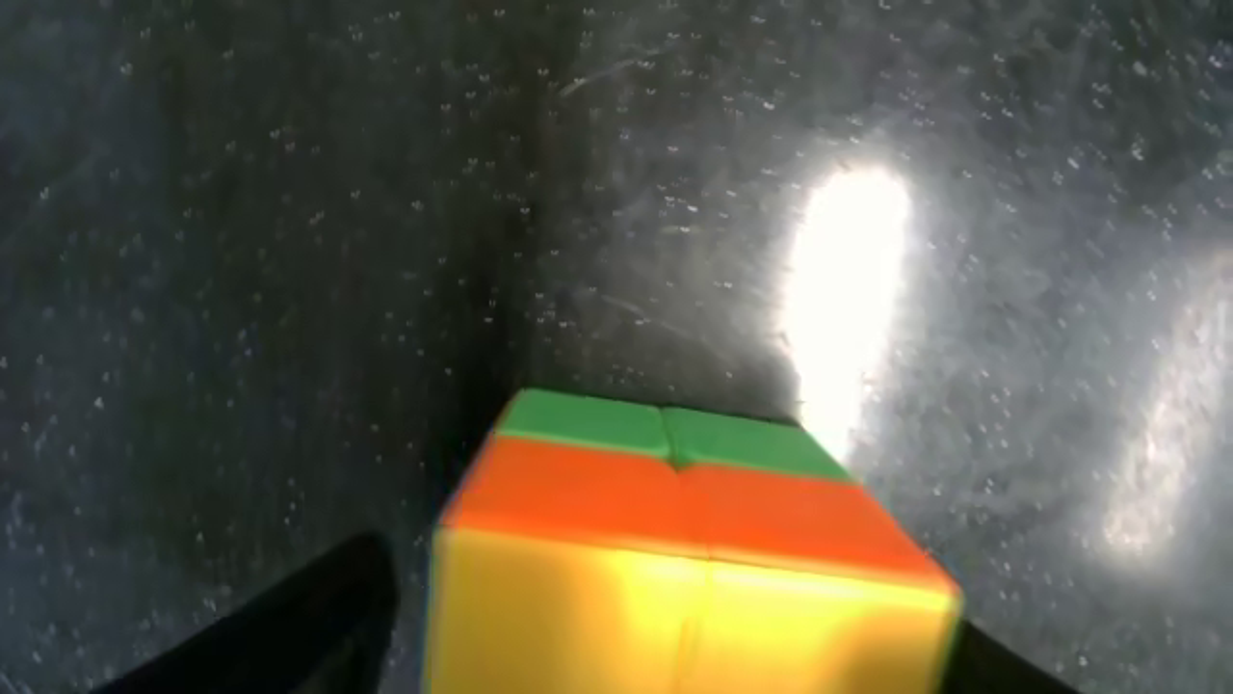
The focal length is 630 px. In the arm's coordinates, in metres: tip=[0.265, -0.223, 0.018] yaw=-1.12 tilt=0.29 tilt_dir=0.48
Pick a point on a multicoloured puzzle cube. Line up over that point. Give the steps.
Multicoloured puzzle cube: pixel (679, 550)
Spot straight below the gripper: (615, 546)
Error right in the picture ≈ 0.007 m
Error up in the picture ≈ 0.016 m
Picture right, in the arm's axes = (cos(yaw), sin(yaw)) = (cos(-1.12), sin(-1.12)) = (0.436, -0.900)
Picture up, in the arm's axes = (-sin(yaw), cos(yaw)) = (0.900, 0.436)
Move = error right * picture right + error up * picture up = 0.007 * (0.436, -0.900) + 0.016 * (0.900, 0.436) = (0.017, 0.001) m
New position = tip + move = (0.265, -0.223) + (0.017, 0.001) = (0.282, -0.222) m
Length of the move = sqrt(0.017^2 + 0.001^2) = 0.017 m
Lined up before the move (within 0.02 m)? 0.017 < 0.02, so yes
